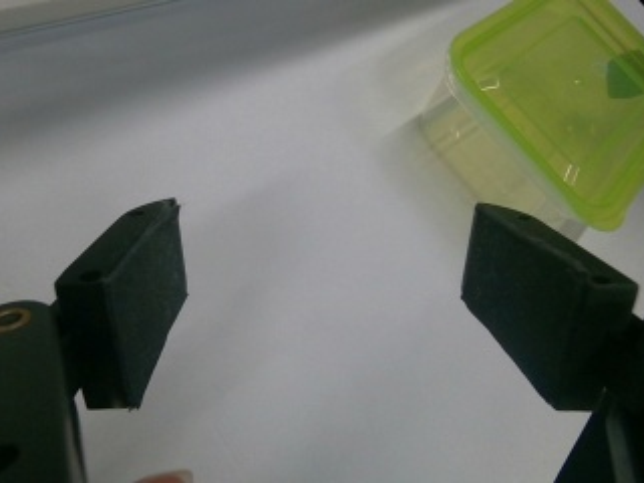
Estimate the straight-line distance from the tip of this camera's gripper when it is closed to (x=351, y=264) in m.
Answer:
0.085

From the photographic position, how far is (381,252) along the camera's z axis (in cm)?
20.0

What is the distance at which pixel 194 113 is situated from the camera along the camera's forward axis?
0.187m

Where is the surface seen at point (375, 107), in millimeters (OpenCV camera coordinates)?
(29, -73, 239)

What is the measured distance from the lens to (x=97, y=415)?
129 mm

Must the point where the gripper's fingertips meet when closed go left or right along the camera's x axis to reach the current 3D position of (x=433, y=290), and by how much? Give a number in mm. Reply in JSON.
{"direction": "right", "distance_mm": 53}

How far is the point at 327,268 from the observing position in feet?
0.605

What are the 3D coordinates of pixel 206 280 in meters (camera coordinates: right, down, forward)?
(-0.043, 0.015, 0.160)

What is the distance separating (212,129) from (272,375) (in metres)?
0.106

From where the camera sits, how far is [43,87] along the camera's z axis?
163 mm

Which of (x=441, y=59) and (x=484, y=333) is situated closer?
(x=484, y=333)

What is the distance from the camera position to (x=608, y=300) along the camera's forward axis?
76 mm

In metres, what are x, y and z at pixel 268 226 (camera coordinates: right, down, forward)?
(-0.022, -0.006, 0.181)

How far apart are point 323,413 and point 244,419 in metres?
0.029

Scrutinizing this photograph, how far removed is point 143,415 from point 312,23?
216 mm

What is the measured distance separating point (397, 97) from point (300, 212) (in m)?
0.105

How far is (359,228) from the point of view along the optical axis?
200mm

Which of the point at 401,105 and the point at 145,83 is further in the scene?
the point at 401,105

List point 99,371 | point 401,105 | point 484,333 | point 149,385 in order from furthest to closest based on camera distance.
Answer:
point 401,105
point 484,333
point 149,385
point 99,371

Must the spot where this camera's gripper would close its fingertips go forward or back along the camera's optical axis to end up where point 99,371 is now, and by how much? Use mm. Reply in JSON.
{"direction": "back", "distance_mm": 34}

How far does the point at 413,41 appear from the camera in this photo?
280 mm

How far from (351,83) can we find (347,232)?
9.2 centimetres

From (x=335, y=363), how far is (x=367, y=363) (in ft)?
0.047

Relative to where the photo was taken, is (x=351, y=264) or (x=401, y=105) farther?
(x=401, y=105)

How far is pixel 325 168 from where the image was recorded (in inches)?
8.13

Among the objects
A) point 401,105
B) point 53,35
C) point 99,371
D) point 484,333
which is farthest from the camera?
point 401,105

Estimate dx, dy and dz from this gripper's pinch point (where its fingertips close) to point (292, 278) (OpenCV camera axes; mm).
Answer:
(-10, 20, 68)
